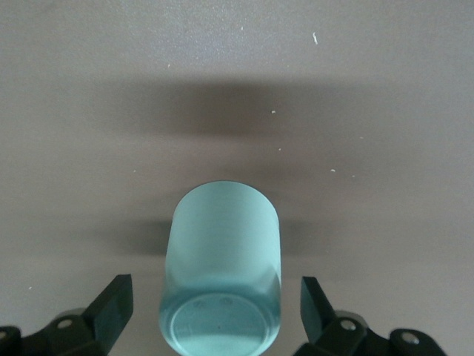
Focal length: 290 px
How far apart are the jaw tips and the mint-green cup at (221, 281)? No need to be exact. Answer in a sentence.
The mint-green cup at (221, 281) is 2 inches away.
